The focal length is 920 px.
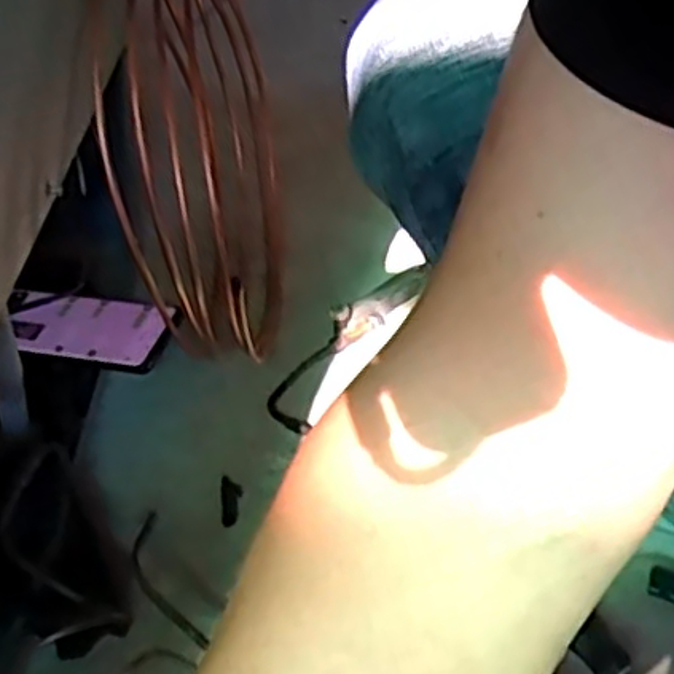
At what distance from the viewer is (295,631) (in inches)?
10.70

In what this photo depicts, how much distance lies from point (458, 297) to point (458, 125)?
0.357 feet

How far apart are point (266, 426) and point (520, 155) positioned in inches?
21.38

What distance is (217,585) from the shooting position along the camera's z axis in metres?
0.632

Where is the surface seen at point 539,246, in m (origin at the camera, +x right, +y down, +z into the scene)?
(0.050, -0.022, 0.227)

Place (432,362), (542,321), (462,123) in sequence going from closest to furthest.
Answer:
1. (542,321)
2. (432,362)
3. (462,123)

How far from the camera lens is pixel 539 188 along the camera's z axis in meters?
0.225

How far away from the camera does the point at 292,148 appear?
1.162 metres

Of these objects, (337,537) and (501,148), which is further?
(337,537)

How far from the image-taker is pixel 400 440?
26.9cm

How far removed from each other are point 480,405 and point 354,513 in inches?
1.93

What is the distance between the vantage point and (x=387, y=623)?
0.266 m

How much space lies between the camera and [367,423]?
0.895ft

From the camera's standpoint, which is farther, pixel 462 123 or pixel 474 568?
pixel 462 123

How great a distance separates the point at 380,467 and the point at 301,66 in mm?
1244

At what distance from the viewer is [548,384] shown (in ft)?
0.801

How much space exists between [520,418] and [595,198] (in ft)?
0.224

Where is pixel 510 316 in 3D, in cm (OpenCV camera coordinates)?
(4.5, -0.5, 24.0)

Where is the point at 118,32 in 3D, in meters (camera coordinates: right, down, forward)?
(-0.164, -0.229, 0.686)

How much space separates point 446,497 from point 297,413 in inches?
19.86

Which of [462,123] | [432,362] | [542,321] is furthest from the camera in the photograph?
[462,123]

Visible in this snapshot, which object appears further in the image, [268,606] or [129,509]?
[129,509]

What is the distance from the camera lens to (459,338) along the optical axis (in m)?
0.255
